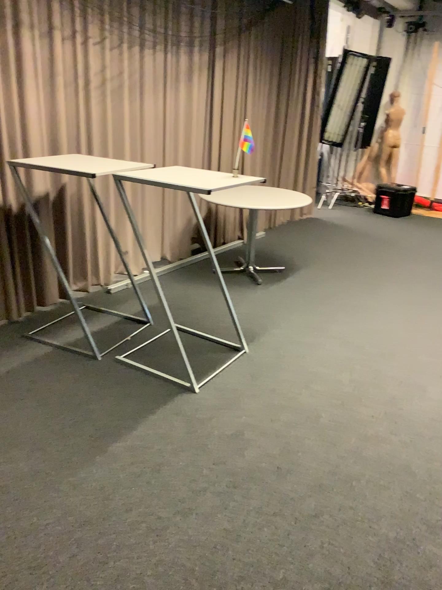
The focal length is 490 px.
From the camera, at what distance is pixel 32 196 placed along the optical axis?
10.5 ft

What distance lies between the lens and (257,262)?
4.81m

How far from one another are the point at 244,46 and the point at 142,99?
149cm

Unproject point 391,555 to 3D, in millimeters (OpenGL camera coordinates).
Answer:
(613, -954, -1752)

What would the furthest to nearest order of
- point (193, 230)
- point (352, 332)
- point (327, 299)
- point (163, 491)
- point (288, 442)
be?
point (193, 230), point (327, 299), point (352, 332), point (288, 442), point (163, 491)

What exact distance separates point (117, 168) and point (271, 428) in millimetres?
1521

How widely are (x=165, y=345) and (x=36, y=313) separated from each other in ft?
3.22

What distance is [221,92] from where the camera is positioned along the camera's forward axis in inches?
183

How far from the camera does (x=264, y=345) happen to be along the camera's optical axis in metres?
3.22

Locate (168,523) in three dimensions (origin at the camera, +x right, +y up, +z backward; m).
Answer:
(-0.19, -0.87, -1.82)

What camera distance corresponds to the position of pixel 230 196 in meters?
2.79

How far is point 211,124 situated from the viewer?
4.64 meters

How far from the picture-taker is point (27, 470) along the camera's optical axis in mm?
2031

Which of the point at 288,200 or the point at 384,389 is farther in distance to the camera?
the point at 288,200

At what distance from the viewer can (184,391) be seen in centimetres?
265

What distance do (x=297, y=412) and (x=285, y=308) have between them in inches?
53.4

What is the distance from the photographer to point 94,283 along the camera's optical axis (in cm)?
377

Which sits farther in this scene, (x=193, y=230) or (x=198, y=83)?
(x=193, y=230)

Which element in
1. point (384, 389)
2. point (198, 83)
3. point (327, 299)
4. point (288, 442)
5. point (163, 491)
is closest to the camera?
point (163, 491)

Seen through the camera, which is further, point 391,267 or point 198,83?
point 391,267

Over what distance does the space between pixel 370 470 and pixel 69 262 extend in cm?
253

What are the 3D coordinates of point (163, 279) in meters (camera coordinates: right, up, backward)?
(-0.50, 0.08, -4.29)

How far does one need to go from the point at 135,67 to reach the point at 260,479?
3118 millimetres
